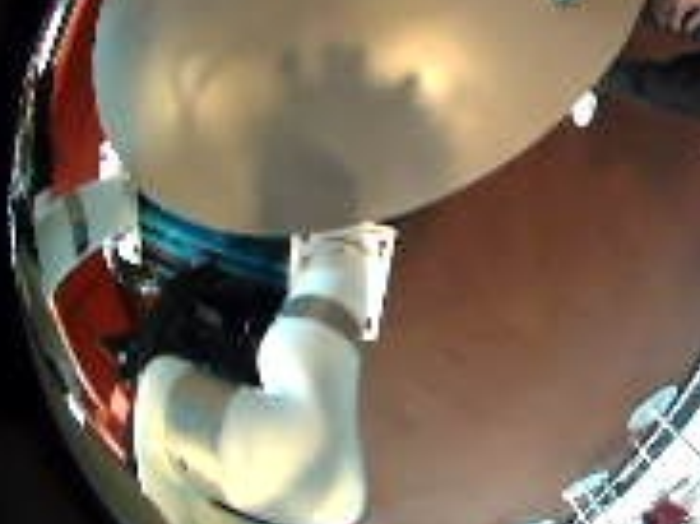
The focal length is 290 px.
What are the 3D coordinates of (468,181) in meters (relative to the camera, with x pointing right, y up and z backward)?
(0.119, 0.084, -0.282)

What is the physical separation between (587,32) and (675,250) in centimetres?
165.7

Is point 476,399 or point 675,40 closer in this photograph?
point 675,40

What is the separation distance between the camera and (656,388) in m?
1.379

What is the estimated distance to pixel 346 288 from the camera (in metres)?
0.351

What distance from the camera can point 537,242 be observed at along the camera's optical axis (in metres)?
1.024

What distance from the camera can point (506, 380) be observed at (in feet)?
4.597

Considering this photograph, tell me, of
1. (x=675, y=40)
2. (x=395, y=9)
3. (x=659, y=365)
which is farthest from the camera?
(x=659, y=365)

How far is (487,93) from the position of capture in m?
0.237

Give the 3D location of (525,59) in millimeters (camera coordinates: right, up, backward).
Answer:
(155, 210, -210)

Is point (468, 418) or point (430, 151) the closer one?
point (430, 151)

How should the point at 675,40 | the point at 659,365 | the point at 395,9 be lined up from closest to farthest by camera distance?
the point at 395,9 → the point at 675,40 → the point at 659,365

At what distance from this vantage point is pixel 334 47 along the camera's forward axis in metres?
0.259

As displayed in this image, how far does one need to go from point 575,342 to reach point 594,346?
166 millimetres

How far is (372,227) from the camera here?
0.399m

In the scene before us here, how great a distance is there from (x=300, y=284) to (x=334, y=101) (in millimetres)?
199

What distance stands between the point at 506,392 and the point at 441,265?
3.008 ft

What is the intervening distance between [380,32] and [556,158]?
38.74 inches

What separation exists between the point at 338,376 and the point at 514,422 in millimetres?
1888

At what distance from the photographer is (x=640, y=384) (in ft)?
4.466

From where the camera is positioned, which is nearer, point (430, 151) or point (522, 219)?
point (430, 151)

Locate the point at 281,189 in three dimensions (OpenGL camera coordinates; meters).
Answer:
(-0.078, 0.073, -0.333)

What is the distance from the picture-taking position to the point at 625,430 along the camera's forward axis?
1.649 m
